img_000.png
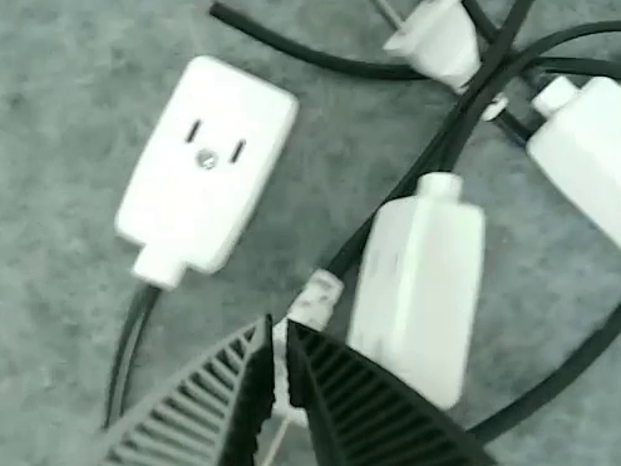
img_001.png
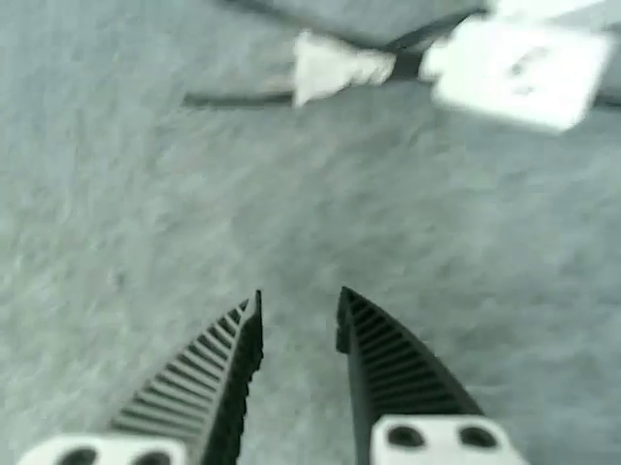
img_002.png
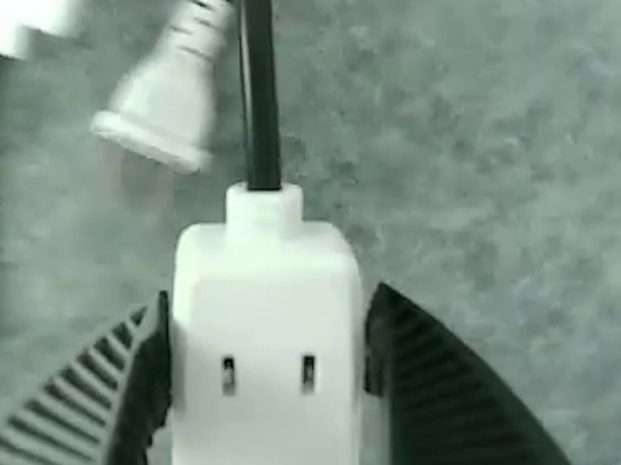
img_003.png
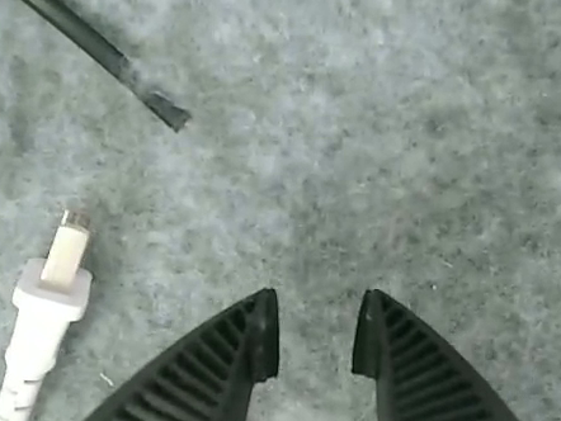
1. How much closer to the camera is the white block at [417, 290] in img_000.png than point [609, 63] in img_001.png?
3.6 centimetres
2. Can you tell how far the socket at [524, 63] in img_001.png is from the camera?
Roughly 15.1 centimetres
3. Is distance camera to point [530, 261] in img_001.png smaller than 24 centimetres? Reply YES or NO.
YES
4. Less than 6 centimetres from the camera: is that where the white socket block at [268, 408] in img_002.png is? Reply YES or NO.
NO
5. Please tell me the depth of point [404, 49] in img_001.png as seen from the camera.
Roughly 17.6 centimetres
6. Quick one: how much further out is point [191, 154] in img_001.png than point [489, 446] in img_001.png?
Roughly 12.1 centimetres
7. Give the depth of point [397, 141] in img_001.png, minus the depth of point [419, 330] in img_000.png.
4.5 centimetres
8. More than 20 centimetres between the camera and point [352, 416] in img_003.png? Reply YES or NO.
NO
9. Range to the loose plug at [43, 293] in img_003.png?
Roughly 12.8 centimetres
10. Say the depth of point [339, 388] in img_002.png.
Roughly 10.9 centimetres
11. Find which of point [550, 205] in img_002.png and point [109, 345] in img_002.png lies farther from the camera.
Point [550, 205] in img_002.png
